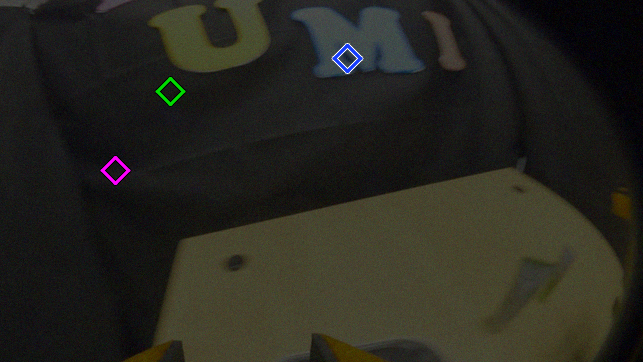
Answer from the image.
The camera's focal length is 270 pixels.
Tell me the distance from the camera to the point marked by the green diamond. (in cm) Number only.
68.0
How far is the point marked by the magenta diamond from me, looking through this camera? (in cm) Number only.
69.1
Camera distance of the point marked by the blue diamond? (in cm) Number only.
76.8
